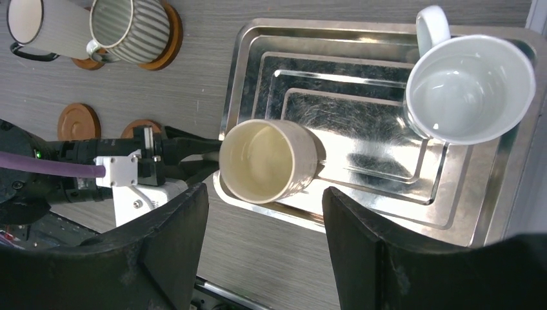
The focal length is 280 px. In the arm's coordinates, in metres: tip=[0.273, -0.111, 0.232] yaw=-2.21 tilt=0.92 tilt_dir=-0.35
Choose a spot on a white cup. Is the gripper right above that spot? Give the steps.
White cup: pixel (268, 151)
Spot straight below the gripper: (327, 171)
Gap right in the image ≈ -0.077 m
Gap up in the image ≈ 0.026 m
Image right, in the arm's axes = (cos(yaw), sin(yaw)) = (cos(-2.21), sin(-2.21)) = (-0.597, -0.803)
Image up, in the arm's axes = (-sin(yaw), cos(yaw)) = (0.803, -0.597)
Move = gap right · image right + gap up · image up = -0.077 · (-0.597, -0.803) + 0.026 · (0.803, -0.597) = (0.067, 0.046) m
Target = tip + move = (0.273, -0.111) + (0.067, 0.046) = (0.340, -0.065) m
Length of the move = √(0.067² + 0.046²) = 0.081 m
Lined up (within 0.02 m)? 0.081 ≥ 0.02, so no
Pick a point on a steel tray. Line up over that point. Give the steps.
Steel tray: pixel (320, 73)
Spot straight below the gripper: (327, 171)
Gap right in the image ≈ -0.007 m
Gap up in the image ≈ 0.124 m
Image right, in the arm's axes = (cos(yaw), sin(yaw)) = (cos(-2.21), sin(-2.21)) = (-0.597, -0.803)
Image up, in the arm's axes = (-sin(yaw), cos(yaw)) = (0.803, -0.597)
Move = gap right · image right + gap up · image up = -0.007 · (-0.597, -0.803) + 0.124 · (0.803, -0.597) = (0.104, -0.068) m
Target = tip + move = (0.273, -0.111) + (0.104, -0.068) = (0.377, -0.179) m
Length of the move = √(0.104² + (-0.068)²) = 0.124 m
Already lined up (within 0.02 m)? 0.124 ≥ 0.02, so no
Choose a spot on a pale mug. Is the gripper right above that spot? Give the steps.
Pale mug: pixel (141, 17)
Spot straight below the gripper: (327, 171)
Gap right in the image ≈ -0.232 m
Gap up in the image ≈ 0.204 m
Image right, in the arm's axes = (cos(yaw), sin(yaw)) = (cos(-2.21), sin(-2.21)) = (-0.597, -0.803)
Image up, in the arm's axes = (-sin(yaw), cos(yaw)) = (0.803, -0.597)
Move = gap right · image right + gap up · image up = -0.232 · (-0.597, -0.803) + 0.204 · (0.803, -0.597) = (0.302, 0.065) m
Target = tip + move = (0.273, -0.111) + (0.302, 0.065) = (0.575, -0.046) m
Length of the move = √(0.302² + 0.065²) = 0.309 m
Lined up (within 0.02 m)? 0.309 ≥ 0.02, so no
